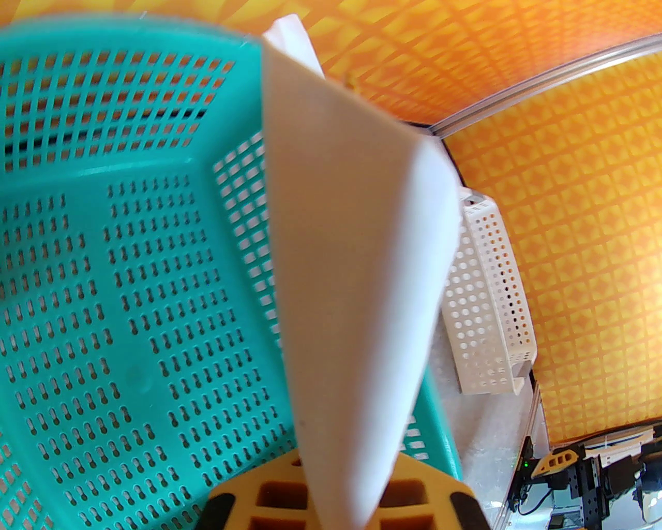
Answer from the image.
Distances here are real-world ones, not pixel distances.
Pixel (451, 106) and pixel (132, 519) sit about 793 mm from each other.
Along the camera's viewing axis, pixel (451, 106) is 632 mm out.
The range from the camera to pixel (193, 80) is 176 mm.
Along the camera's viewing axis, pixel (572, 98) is 545 mm out.
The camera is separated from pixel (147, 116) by 179 mm.
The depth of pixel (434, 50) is 344 mm.
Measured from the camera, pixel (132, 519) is 135 mm away.
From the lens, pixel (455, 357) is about 454 mm away.
